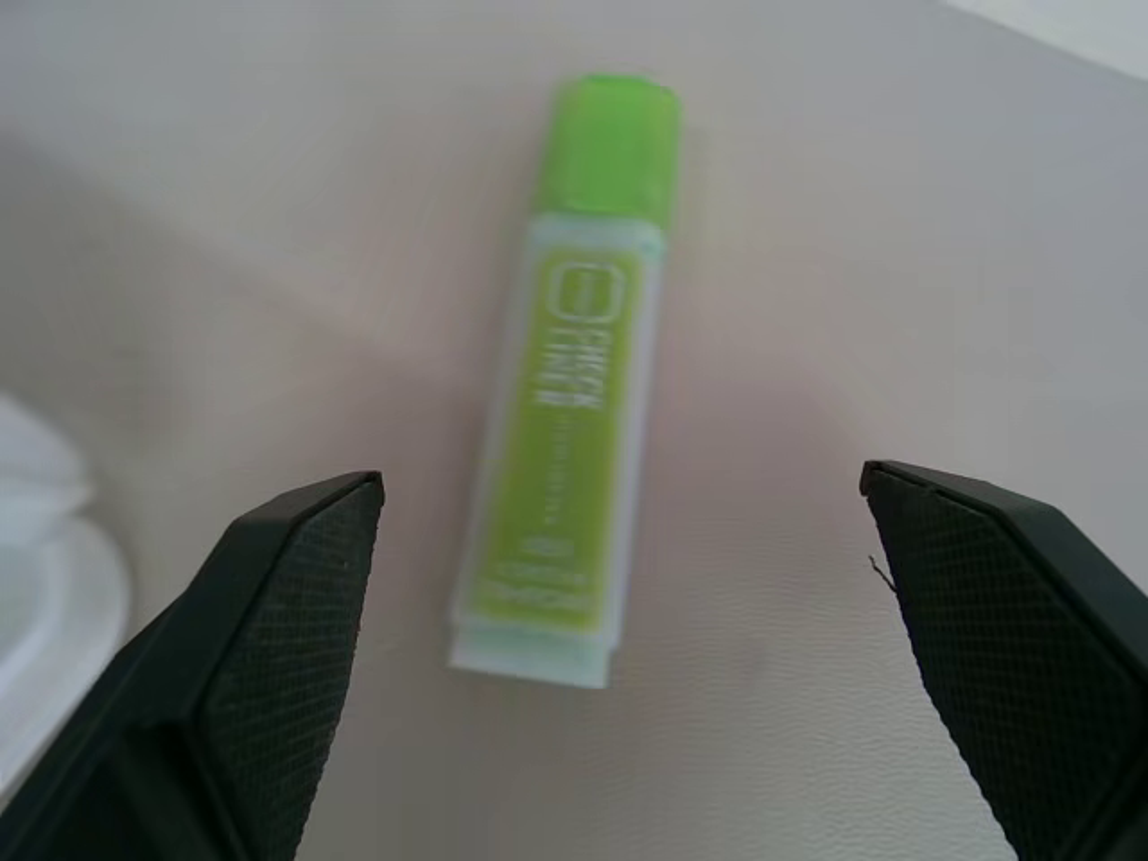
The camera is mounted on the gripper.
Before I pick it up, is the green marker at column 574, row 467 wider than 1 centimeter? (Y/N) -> Y.
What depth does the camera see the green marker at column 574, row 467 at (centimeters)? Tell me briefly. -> 11.4 centimeters or so.
